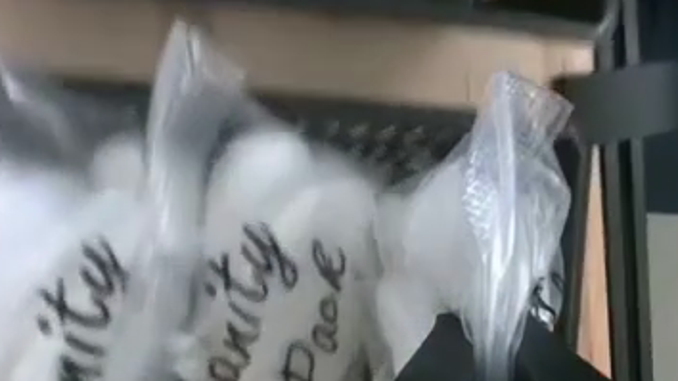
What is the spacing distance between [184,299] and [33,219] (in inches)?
1.34

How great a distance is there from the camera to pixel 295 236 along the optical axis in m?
0.14

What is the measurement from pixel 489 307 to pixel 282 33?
11.1 cm

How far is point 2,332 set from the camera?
5.17 inches

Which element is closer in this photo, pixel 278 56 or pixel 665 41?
pixel 278 56

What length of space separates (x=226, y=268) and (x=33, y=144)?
0.05 meters

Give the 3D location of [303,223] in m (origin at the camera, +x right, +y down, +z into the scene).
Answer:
(-0.007, 0.007, 0.138)

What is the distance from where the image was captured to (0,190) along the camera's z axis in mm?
139

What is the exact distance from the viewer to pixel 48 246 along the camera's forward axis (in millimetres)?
134

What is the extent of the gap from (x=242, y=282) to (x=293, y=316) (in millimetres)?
13

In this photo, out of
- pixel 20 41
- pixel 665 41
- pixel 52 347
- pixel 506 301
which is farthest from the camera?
pixel 665 41

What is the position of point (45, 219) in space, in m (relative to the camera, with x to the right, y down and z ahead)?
(-0.059, 0.006, 0.136)

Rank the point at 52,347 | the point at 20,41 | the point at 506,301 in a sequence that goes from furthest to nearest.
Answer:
the point at 20,41, the point at 52,347, the point at 506,301

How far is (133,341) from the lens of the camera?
133mm

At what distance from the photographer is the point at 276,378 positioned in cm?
13.5

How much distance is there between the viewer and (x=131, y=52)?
0.554 ft

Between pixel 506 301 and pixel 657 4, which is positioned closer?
pixel 506 301

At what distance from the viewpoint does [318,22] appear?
0.18 metres

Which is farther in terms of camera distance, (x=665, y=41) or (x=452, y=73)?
(x=665, y=41)

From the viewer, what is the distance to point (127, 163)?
0.469 feet

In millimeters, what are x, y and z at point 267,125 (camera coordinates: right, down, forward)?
(-16, -15, 149)

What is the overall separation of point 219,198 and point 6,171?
4.4cm
